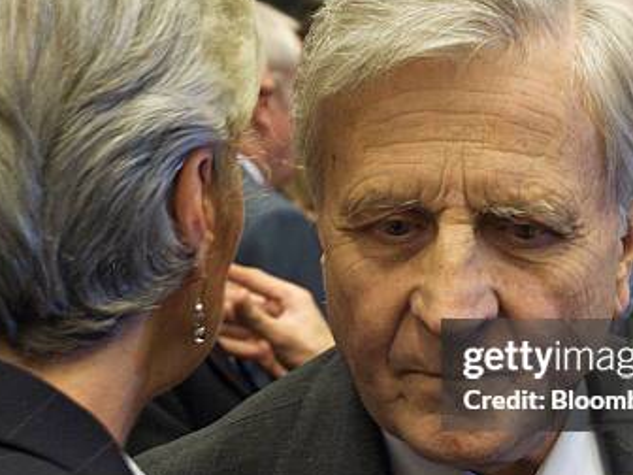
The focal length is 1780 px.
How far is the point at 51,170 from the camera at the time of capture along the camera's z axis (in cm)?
143

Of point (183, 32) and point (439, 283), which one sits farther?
point (439, 283)

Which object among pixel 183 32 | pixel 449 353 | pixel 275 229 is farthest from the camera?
pixel 275 229

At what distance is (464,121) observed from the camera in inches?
71.1

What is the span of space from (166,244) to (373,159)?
1.24ft

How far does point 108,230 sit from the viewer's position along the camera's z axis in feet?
4.82

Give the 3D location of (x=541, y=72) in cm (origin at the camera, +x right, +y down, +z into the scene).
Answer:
(23, -17, 184)

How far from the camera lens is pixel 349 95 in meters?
1.84

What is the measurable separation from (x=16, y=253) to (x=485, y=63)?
1.96 ft

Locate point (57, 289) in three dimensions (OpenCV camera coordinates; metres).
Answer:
(-0.21, 0.04, 1.45)

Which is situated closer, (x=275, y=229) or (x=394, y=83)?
(x=394, y=83)

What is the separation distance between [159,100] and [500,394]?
20.7 inches

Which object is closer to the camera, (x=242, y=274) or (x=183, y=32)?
(x=183, y=32)

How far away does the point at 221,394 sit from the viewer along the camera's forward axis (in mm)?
2931

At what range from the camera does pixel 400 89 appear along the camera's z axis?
1816 mm

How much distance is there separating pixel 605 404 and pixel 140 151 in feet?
2.44

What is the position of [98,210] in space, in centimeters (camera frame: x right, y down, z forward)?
(-18, -2, 146)

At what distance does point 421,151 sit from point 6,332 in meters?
0.51

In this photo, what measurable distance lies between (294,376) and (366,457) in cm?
19

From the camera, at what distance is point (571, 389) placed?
1.90 metres

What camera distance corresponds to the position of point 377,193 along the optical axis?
1.82 meters

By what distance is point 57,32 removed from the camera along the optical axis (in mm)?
1412

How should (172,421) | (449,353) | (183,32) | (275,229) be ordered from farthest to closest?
(275,229) > (172,421) > (449,353) > (183,32)
